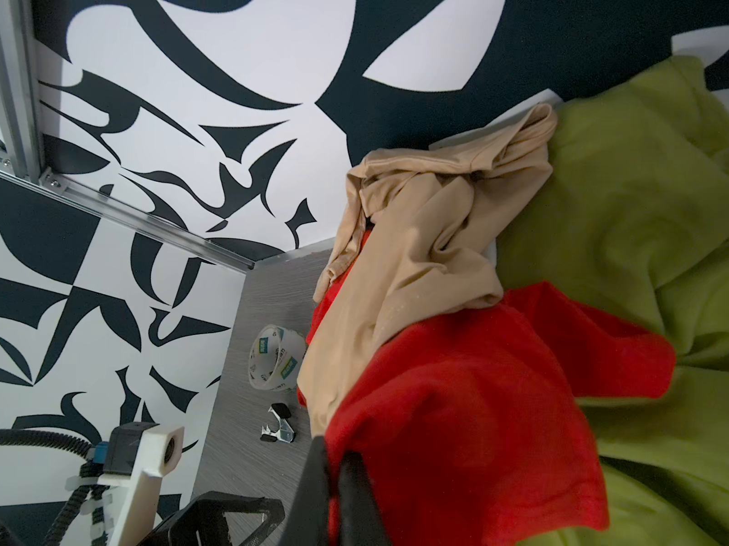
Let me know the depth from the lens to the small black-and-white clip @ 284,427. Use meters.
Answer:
Its depth is about 0.408 meters.
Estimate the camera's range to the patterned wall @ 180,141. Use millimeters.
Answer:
It's about 372 millimeters away.
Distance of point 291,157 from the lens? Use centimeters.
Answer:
The depth is 37.6 centimeters.
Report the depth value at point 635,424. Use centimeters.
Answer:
Estimated at 18.0 centimeters.
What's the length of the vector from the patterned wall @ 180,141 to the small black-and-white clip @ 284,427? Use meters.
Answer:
0.379 meters or so.
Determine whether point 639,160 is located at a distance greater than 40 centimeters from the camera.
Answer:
nope
